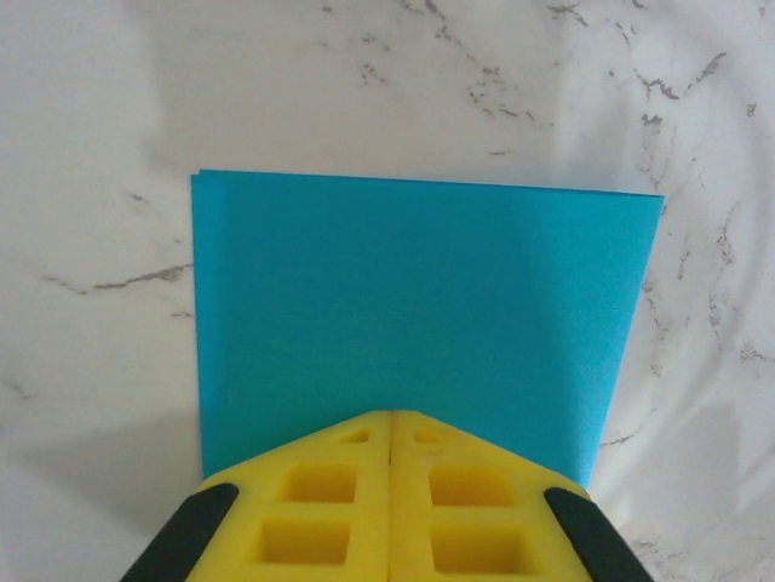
The end effector points straight at the teal paper sheet @ (472,306) after shifting 15 millimetres right and 26 millimetres up.
As far as I can tell, the teal paper sheet @ (472,306) is 90 millimetres from the camera.
